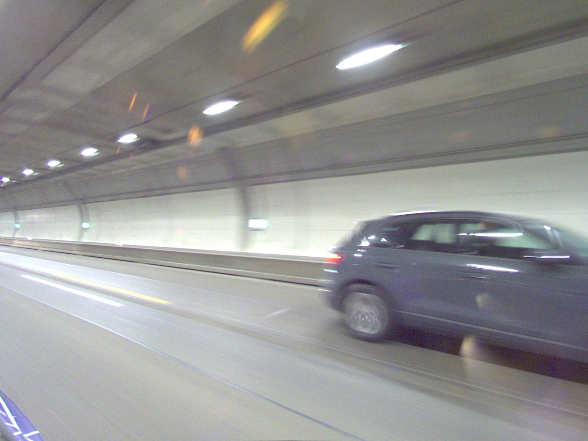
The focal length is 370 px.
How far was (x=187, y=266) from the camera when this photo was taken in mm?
11499

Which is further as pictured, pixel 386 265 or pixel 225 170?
pixel 225 170

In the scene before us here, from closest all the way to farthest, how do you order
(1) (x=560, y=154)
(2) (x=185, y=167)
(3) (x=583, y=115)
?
(3) (x=583, y=115), (1) (x=560, y=154), (2) (x=185, y=167)

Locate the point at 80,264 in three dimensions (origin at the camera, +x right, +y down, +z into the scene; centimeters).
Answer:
(-823, 164, 1411)

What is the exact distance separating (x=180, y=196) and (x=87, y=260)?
595 centimetres

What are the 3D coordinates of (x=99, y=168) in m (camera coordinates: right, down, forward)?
(-11.62, -3.05, 21.82)

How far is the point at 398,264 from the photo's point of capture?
4176mm

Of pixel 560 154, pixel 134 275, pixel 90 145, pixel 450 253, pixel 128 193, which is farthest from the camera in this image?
pixel 128 193

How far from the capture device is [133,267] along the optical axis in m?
12.5

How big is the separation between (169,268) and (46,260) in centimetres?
749

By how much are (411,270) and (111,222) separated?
2658 centimetres

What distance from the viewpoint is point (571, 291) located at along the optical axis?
11.4ft

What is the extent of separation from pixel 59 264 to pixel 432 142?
46.3 ft

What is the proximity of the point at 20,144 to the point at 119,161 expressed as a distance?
14.4ft

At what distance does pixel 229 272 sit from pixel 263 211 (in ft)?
20.8

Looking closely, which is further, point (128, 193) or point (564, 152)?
point (128, 193)

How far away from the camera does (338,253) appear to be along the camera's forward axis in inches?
189

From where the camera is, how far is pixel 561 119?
8.84 meters

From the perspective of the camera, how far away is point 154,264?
12.9 metres

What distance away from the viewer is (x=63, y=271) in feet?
39.7

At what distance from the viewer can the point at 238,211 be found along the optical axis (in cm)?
1735

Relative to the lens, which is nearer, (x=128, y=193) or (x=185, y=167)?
(x=185, y=167)

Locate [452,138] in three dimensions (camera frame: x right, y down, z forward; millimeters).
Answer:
(4511, -2275, 10477)
